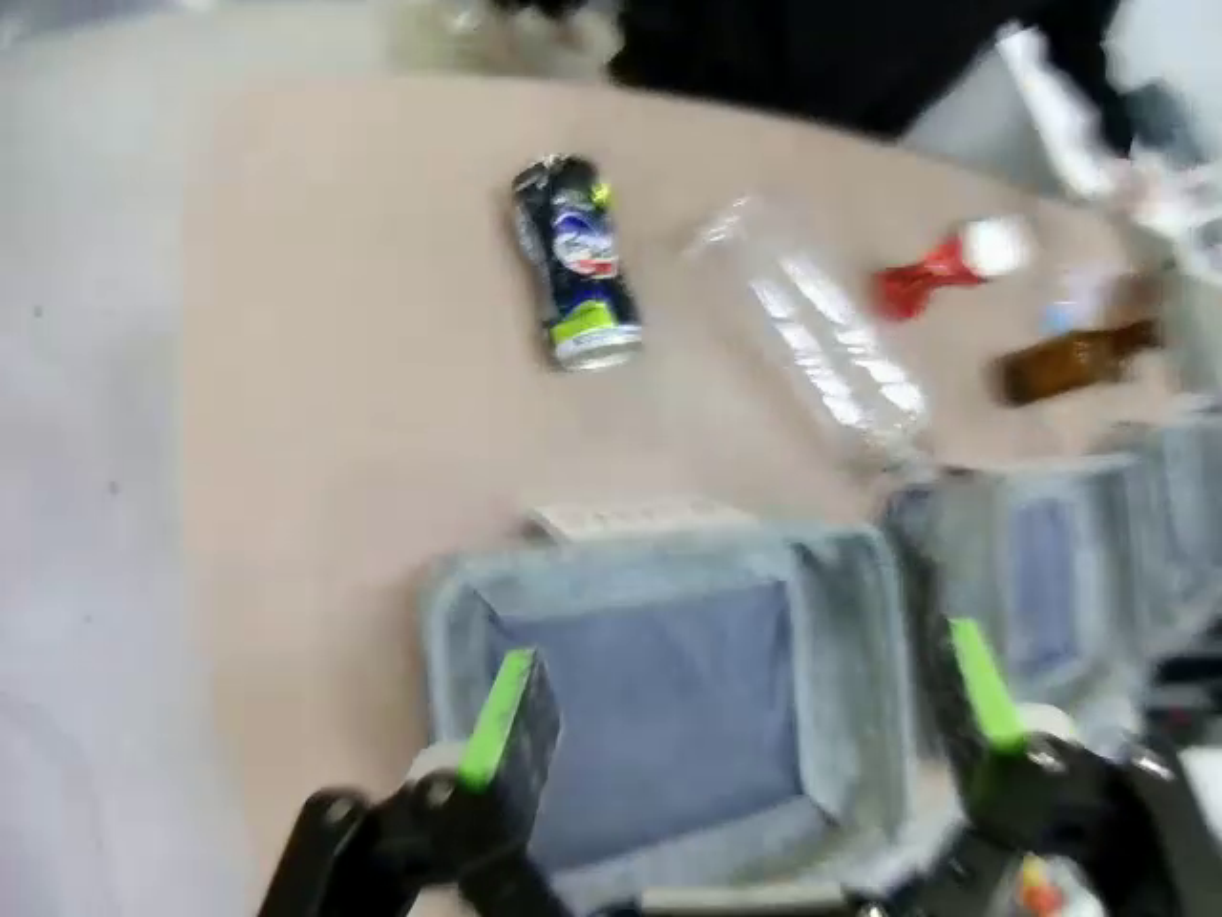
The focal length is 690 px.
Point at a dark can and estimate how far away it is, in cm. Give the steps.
Location: (562, 199)
Endpoints: (536, 271), (617, 252)
Size in pixels = sqrt((617 - 536)**2 + (271 - 252)**2) = 83 px
Physical size ~ 5.3 cm
Distance from the camera = focal length * physical size / size in pixels = 690 * 5.3 / 83 = 44.1 cm
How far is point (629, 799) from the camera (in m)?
0.39
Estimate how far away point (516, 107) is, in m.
0.47
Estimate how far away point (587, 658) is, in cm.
40.3
